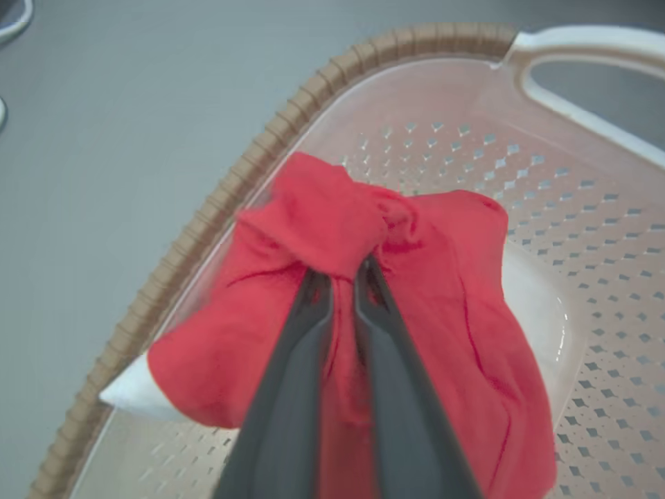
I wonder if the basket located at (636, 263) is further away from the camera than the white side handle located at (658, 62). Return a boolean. True
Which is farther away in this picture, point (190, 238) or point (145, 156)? That's point (145, 156).
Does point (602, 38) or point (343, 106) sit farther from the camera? Looks like point (343, 106).
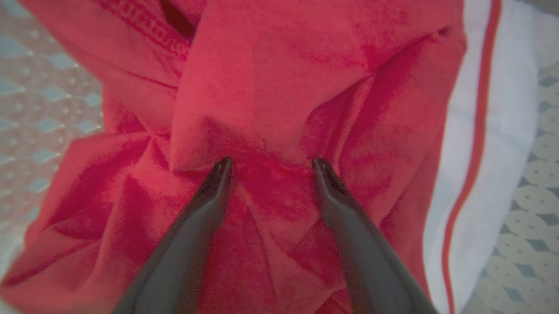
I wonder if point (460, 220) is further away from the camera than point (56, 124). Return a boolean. True
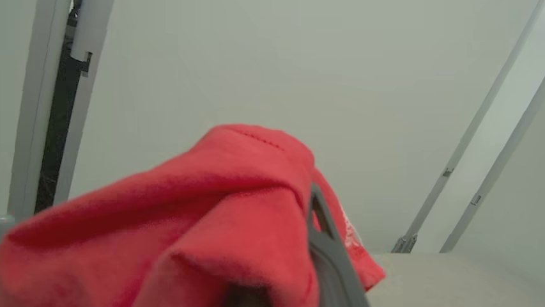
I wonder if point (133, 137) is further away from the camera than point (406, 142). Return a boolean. False
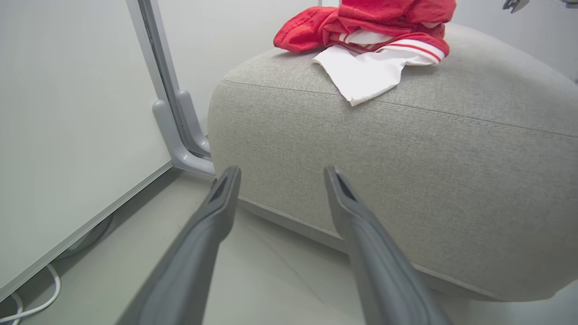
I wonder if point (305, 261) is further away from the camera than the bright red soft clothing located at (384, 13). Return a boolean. True
